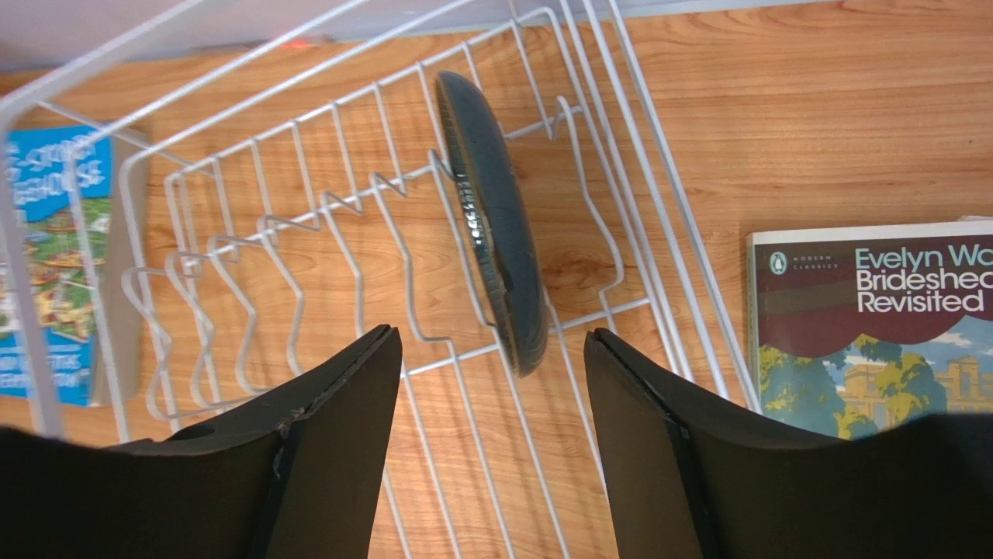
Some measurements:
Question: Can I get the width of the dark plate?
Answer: 2.1 centimetres

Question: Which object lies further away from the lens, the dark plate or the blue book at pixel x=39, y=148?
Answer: the blue book

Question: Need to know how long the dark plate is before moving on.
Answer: 11.9 centimetres

